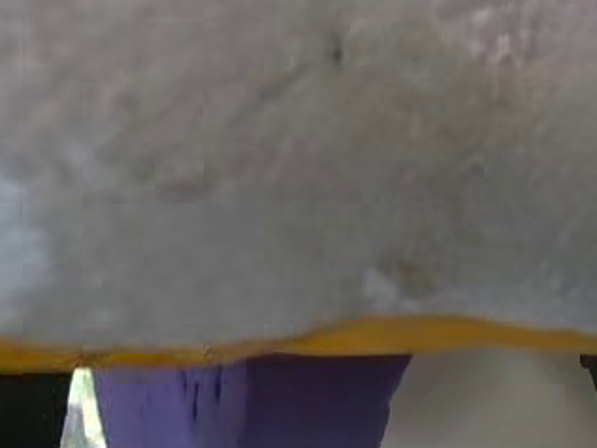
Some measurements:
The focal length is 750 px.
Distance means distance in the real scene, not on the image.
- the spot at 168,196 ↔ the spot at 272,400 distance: 0.06 m
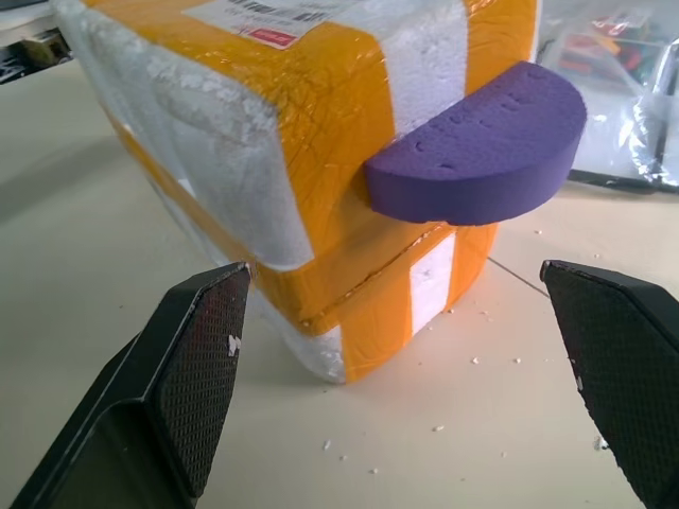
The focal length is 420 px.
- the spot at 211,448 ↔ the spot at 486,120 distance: 0.12 m
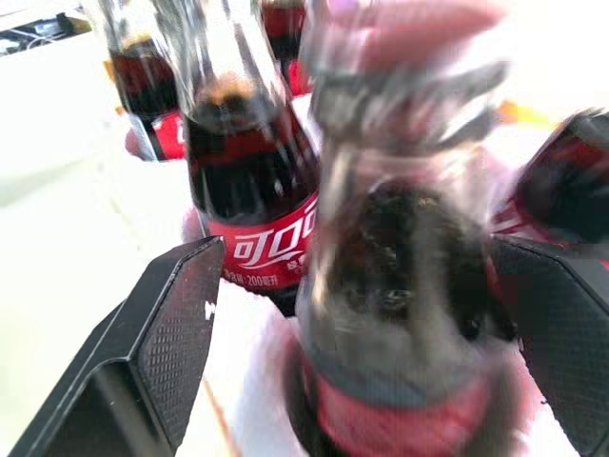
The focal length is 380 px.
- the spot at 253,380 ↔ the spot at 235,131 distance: 0.08 m
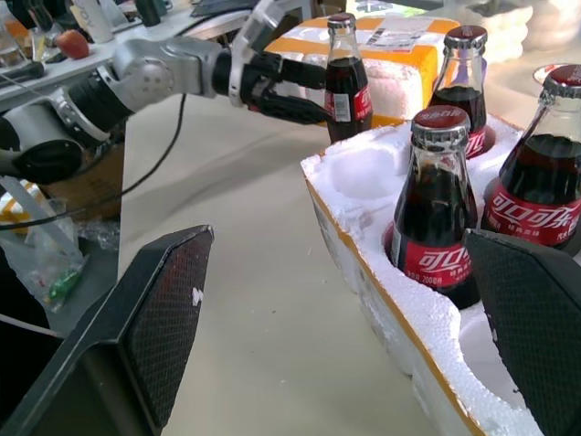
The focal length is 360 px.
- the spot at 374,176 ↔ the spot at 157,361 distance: 0.25 m
